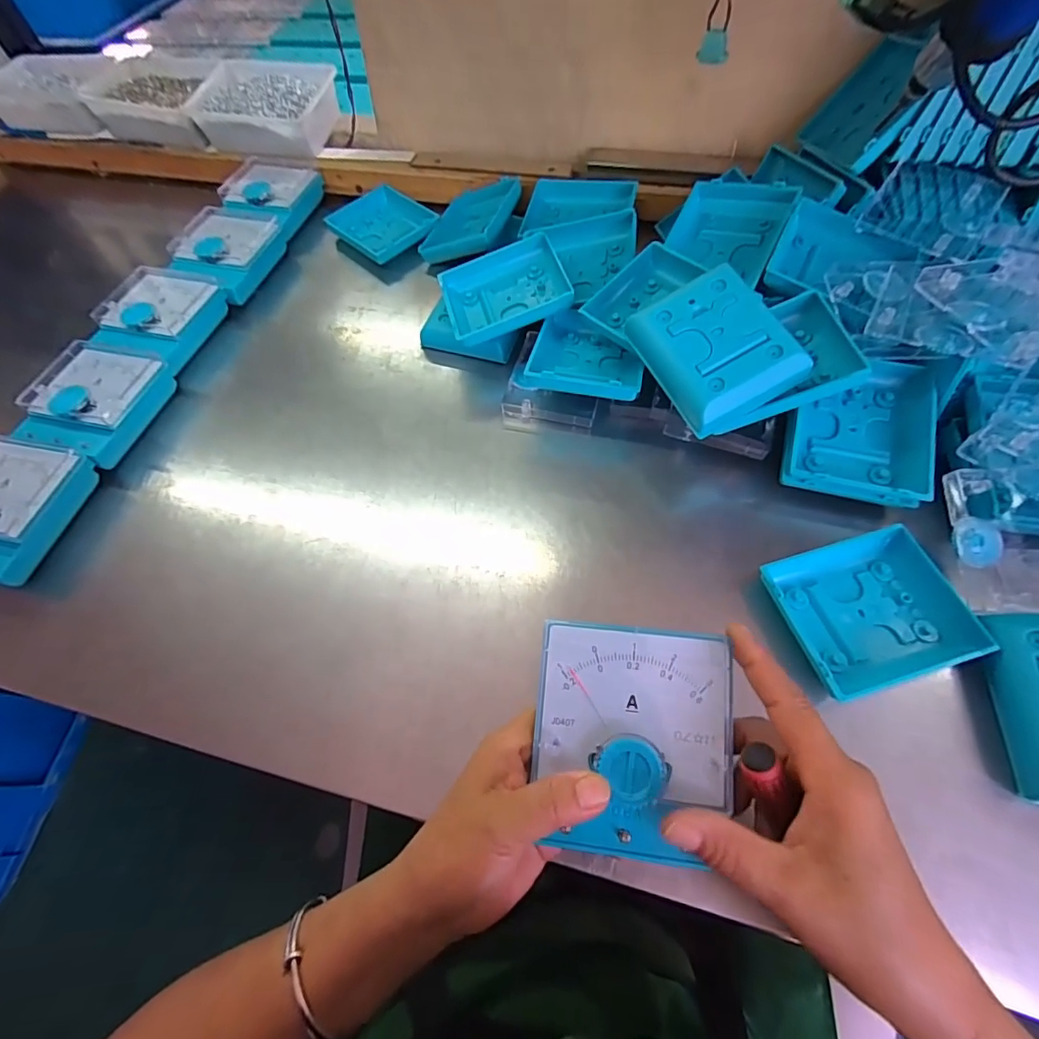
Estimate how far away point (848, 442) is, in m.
0.365
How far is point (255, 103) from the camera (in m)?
0.616
